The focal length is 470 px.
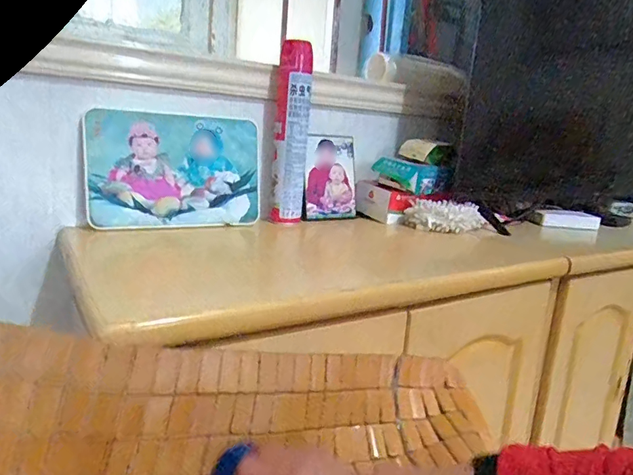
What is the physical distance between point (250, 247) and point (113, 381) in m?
0.52

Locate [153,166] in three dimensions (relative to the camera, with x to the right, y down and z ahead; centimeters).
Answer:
(-27.6, -12.0, 79.1)

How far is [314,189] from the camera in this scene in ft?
3.18

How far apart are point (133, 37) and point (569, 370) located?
3.701ft

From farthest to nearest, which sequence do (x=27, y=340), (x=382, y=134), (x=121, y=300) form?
(x=382, y=134) → (x=121, y=300) → (x=27, y=340)

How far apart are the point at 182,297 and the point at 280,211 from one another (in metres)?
0.25

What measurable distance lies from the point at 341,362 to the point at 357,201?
547 mm

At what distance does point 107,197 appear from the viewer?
76.1 centimetres

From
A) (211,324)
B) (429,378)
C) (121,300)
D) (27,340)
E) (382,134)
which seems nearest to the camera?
(27,340)

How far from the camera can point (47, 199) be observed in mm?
756

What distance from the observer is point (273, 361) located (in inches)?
19.60

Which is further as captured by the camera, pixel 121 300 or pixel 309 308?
pixel 121 300

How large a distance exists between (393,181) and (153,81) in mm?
505

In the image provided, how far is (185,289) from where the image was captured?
0.83 metres

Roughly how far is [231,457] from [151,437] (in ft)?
0.25

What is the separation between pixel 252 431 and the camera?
475 mm

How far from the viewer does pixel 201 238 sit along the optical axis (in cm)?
84.7

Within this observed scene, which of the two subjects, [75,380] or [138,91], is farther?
[138,91]

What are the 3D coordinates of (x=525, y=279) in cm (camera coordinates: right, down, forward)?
(33.4, 6.8, 74.5)

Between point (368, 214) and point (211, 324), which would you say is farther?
point (368, 214)

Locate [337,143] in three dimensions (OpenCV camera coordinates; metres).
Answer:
(0.045, -0.203, 1.003)

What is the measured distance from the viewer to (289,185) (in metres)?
0.91

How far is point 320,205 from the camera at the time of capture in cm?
98.9
